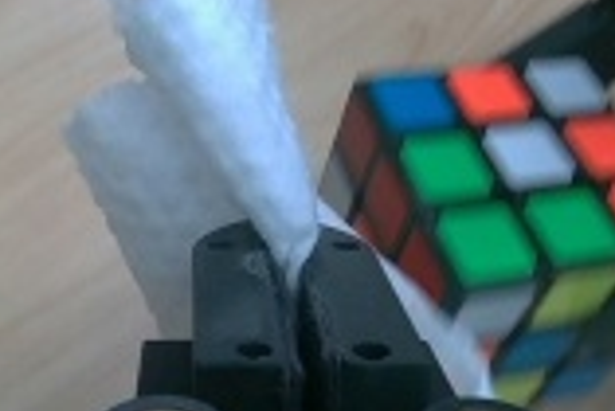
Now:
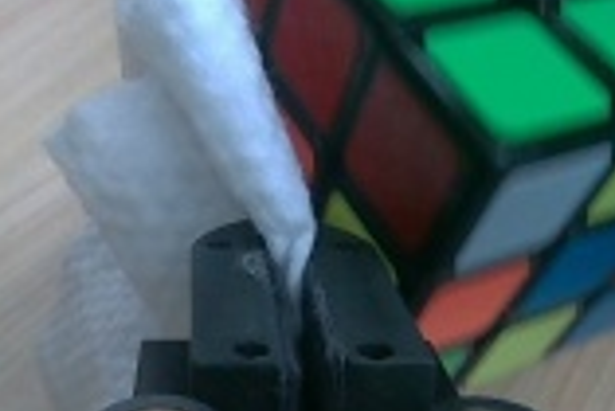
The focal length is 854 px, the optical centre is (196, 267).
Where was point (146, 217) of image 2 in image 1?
moved
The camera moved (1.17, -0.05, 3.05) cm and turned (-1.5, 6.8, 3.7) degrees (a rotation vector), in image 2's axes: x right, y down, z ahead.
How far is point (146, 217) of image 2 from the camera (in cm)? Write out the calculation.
Match in image 1: it moved, so can't triangulate
Estimated depth ≈ 11.0 cm
